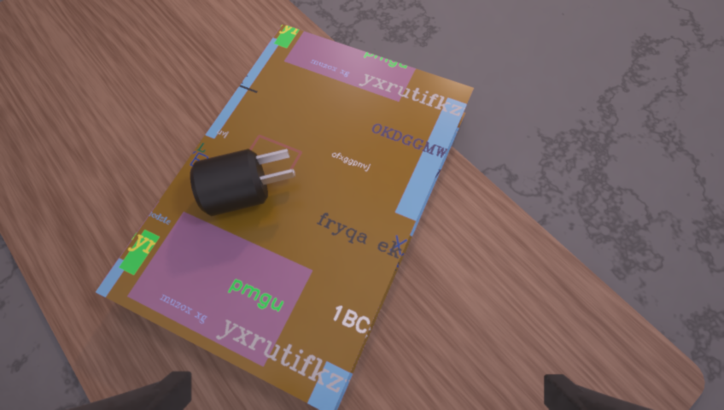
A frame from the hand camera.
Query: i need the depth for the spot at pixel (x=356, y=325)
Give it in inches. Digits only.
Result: 8.1
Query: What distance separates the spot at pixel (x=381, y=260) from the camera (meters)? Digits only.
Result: 0.219
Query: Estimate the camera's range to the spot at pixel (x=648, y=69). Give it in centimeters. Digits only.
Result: 29.9
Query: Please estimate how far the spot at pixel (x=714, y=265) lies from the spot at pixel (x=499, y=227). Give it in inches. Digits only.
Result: 4.9
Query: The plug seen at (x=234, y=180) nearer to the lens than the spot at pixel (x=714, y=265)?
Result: Yep
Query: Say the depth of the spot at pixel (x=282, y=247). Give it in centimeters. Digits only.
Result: 22.3
